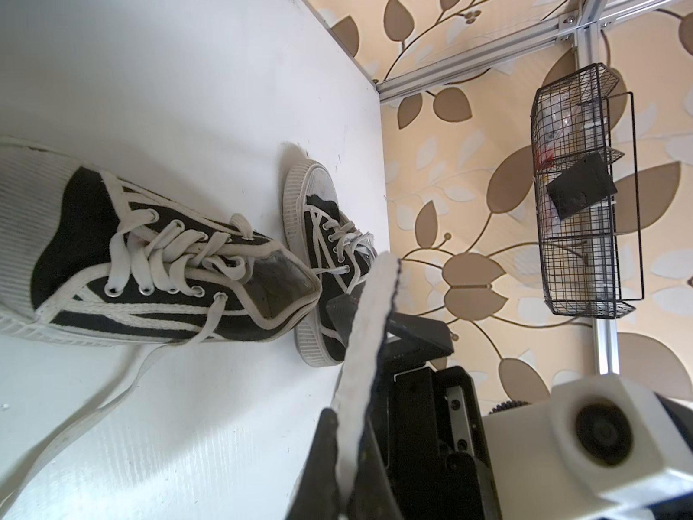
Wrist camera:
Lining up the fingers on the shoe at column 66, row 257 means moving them 14.1 centimetres to the left and 2.3 centimetres up.
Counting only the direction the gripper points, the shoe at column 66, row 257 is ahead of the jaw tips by 6.9 centimetres.
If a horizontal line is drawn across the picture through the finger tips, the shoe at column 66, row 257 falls above it.
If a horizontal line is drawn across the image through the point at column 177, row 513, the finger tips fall above it.
